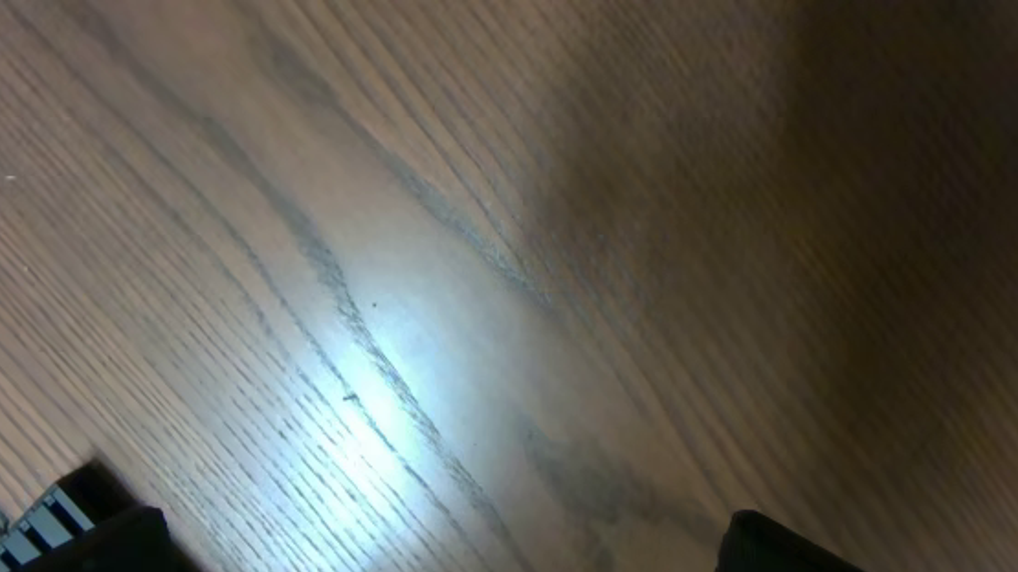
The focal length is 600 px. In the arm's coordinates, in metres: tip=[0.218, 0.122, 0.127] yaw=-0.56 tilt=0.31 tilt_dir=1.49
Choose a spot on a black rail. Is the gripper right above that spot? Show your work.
Black rail: pixel (50, 514)
Going straight down, the gripper lands at: (491, 355)
Gap right in the picture ≈ -0.186 m
Gap up in the picture ≈ -0.076 m
Picture right, in the arm's axes = (cos(yaw), sin(yaw)) = (cos(-0.56), sin(-0.56)) = (0.847, -0.531)
Picture up, in the arm's axes = (-sin(yaw), cos(yaw)) = (0.531, 0.847)
Move = gap right × picture right + gap up × picture up = -0.186 × (0.847, -0.531) + (-0.076) × (0.531, 0.847) = (-0.198, 0.034) m
Target = tip + move = (0.218, 0.122) + (-0.198, 0.034) = (0.020, 0.156) m
Distance to move = √((-0.198)² + 0.034²) = 0.201 m
Lined up (within 0.02 m)? 0.201 ≥ 0.02, so no
